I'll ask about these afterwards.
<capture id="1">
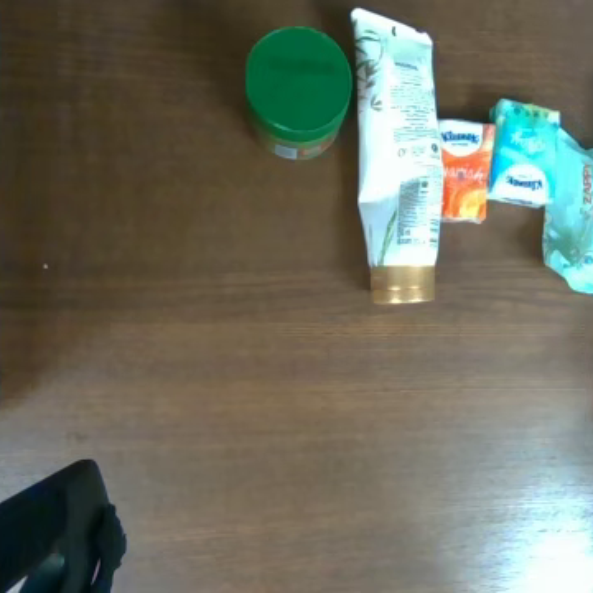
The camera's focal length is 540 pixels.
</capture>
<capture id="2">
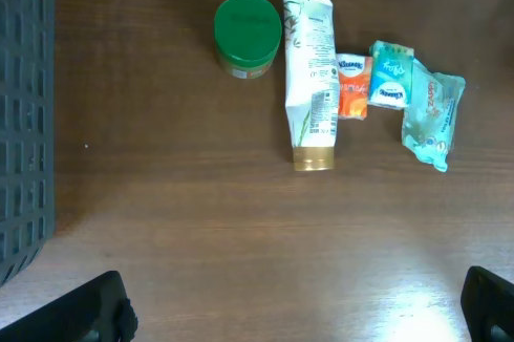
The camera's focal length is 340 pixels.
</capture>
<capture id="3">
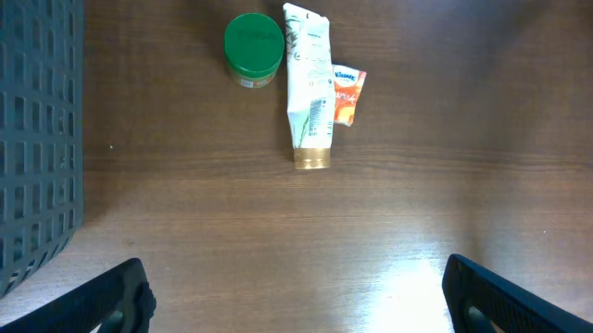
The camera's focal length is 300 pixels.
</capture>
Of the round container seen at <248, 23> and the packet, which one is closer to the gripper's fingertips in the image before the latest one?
The round container

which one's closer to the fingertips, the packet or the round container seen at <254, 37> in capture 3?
The round container

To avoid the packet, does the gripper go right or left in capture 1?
Left

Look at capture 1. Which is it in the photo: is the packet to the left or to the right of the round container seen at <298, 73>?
Right

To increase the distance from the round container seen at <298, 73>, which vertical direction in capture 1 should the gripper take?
Down

